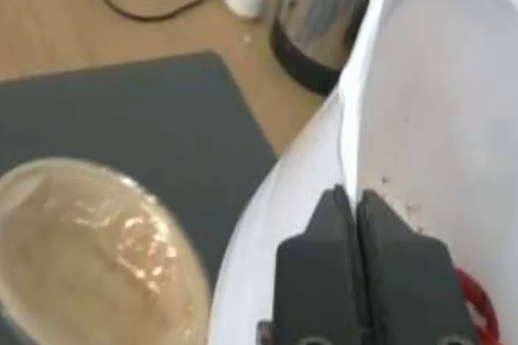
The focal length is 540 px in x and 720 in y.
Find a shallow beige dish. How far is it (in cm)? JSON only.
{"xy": [94, 272], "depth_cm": 49.2}
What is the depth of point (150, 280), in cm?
50.6
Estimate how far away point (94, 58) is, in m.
0.665
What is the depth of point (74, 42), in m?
0.668
